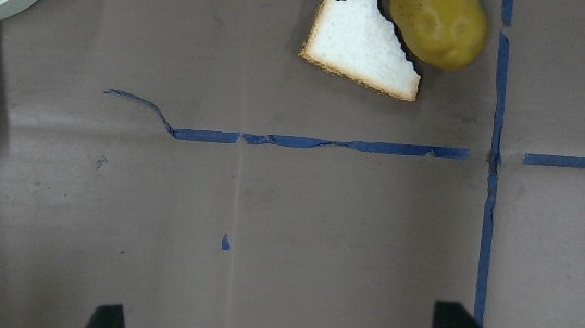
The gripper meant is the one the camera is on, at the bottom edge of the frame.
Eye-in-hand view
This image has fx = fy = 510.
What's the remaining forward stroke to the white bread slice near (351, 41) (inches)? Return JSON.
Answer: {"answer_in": 11.5}
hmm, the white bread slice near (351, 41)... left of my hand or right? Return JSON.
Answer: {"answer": "right"}
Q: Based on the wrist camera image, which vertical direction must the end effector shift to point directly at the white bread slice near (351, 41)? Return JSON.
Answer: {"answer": "up"}
